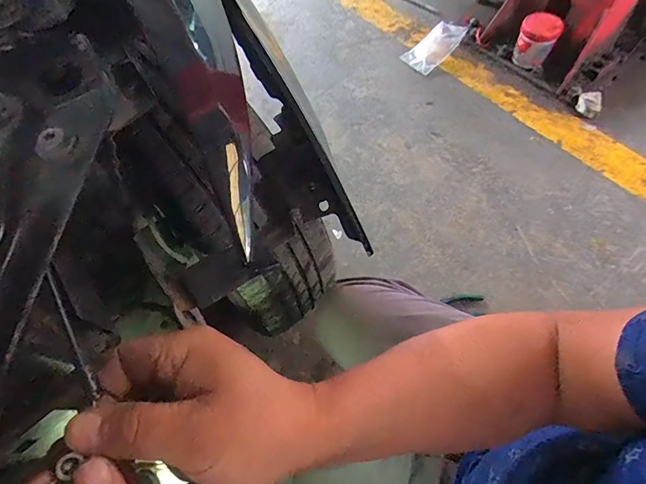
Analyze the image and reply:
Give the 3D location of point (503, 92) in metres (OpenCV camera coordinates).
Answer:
(0.547, -0.453, 1.191)

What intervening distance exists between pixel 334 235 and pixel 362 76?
0.584 m

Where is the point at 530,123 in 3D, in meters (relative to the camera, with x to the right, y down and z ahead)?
(0.607, -0.345, 1.147)

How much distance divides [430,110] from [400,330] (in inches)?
34.38

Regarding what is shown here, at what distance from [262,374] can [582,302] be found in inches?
36.96

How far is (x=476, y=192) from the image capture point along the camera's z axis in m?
1.051

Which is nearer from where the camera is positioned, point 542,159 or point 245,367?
point 245,367

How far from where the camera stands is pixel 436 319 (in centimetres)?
52.6

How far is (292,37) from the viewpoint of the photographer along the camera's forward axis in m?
1.354

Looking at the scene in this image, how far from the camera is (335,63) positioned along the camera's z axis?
1.270 m

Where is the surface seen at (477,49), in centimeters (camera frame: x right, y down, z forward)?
(48.1, -60.0, 122.3)

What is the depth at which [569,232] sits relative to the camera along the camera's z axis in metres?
0.970

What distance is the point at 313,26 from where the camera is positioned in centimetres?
132.2

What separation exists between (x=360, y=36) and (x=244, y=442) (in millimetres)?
1391

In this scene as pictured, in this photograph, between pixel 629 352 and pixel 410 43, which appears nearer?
pixel 629 352

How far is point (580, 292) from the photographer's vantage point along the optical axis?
35.80 inches

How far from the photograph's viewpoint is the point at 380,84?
4.070ft

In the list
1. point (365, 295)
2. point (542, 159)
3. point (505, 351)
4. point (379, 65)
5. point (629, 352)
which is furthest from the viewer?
point (379, 65)

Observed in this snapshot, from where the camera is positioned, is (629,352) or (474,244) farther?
(474,244)

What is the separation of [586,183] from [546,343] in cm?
95.7

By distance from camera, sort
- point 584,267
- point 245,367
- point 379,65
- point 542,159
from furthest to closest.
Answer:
point 379,65
point 542,159
point 584,267
point 245,367

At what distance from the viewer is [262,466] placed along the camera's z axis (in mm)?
191

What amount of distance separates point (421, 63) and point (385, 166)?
38.4 centimetres
